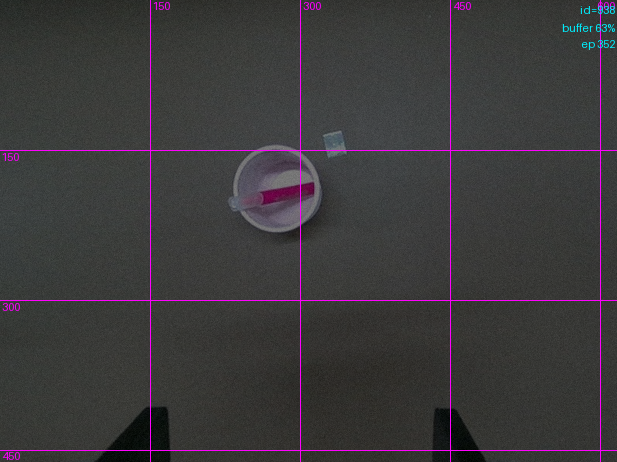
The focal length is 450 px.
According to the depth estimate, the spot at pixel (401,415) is 22.2 inches from the camera.
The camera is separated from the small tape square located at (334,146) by 21.9 inches.
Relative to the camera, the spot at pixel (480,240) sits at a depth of 21.5 inches.
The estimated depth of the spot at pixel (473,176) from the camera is 21.4 inches.
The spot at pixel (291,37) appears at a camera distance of 21.9 inches.
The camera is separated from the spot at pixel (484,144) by 21.3 inches.
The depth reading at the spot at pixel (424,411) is 22.1 inches.
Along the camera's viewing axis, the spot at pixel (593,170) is 20.9 inches out.
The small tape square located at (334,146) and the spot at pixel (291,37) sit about 5.6 inches from each other.
